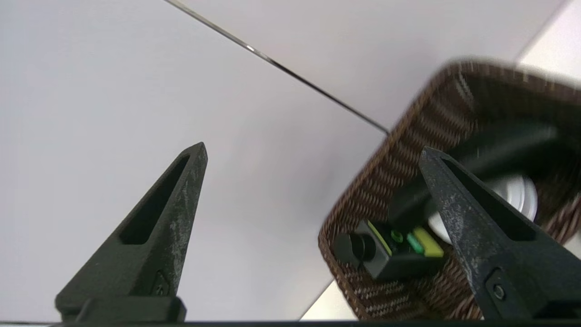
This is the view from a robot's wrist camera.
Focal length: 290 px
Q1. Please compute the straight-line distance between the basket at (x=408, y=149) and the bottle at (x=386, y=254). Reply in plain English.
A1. The distance from the basket at (x=408, y=149) to the bottle at (x=386, y=254) is 139 millimeters.

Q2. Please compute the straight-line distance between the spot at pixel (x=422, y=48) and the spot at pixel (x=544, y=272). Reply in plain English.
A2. The distance from the spot at pixel (x=422, y=48) to the spot at pixel (x=544, y=272) is 323 millimeters.

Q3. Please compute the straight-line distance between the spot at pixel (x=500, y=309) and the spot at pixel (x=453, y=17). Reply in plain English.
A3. The distance from the spot at pixel (x=500, y=309) to the spot at pixel (x=453, y=17) is 345 millimeters.

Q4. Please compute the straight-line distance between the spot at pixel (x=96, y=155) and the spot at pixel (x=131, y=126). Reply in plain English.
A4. The distance from the spot at pixel (x=96, y=155) to the spot at pixel (x=131, y=126) is 48 millimeters.

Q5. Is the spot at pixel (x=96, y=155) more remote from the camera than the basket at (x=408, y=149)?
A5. No

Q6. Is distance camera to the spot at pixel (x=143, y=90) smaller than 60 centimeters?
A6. Yes

